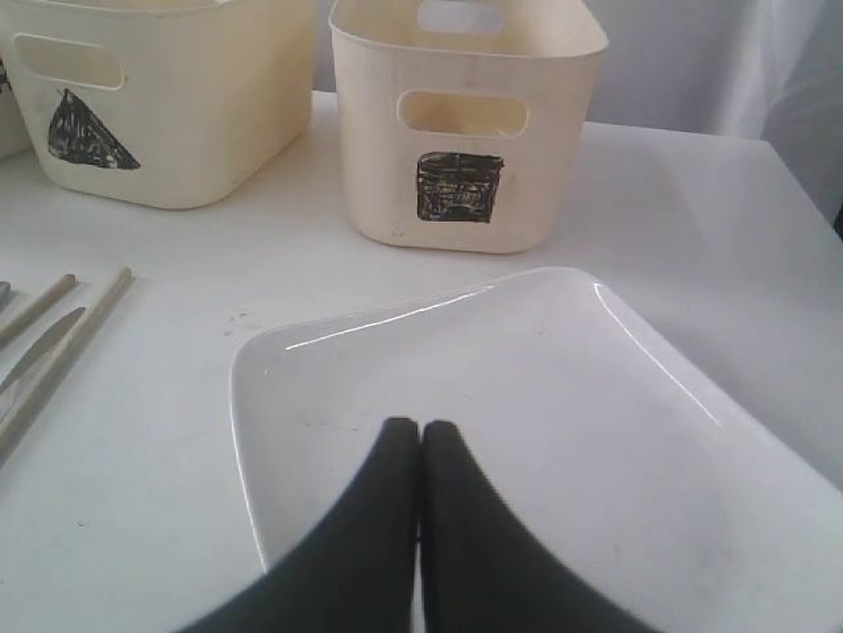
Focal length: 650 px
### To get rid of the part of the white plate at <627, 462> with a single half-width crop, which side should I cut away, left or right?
Right.

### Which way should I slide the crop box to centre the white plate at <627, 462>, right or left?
Right.

